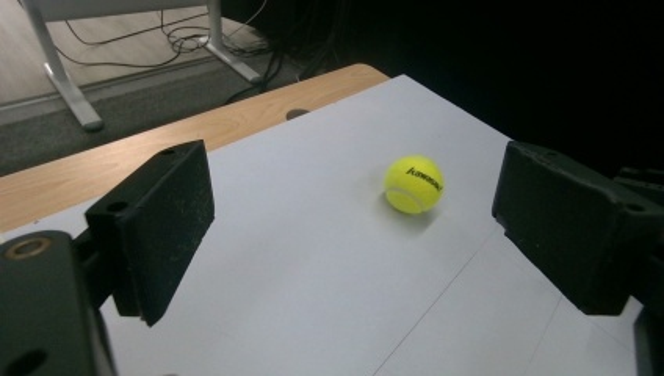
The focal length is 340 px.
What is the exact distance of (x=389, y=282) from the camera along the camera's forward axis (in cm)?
33.4

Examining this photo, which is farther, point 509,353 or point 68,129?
point 68,129

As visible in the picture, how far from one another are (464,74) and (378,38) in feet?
1.51

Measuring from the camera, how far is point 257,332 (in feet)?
0.91

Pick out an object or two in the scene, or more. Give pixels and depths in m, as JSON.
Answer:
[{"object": "ball", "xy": [415, 184], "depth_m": 0.362}]

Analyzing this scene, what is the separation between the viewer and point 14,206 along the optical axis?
1.094 feet

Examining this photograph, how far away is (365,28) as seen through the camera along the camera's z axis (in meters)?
1.52

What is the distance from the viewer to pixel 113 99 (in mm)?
1516

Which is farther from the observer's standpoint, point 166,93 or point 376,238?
point 166,93

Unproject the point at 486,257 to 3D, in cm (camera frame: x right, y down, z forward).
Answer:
(17.4, 7.8, 38.1)

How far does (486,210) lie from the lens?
17.19 inches

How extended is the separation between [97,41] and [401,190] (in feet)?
7.02

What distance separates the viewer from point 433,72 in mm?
1335

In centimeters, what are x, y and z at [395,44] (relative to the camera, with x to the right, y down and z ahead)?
(27.0, -60.9, 143.6)

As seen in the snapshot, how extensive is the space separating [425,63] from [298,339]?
4.284 feet

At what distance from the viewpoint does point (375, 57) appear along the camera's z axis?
5.094 ft

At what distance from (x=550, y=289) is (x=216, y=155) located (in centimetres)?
40.8

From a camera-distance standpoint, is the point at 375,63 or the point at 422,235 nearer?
the point at 422,235
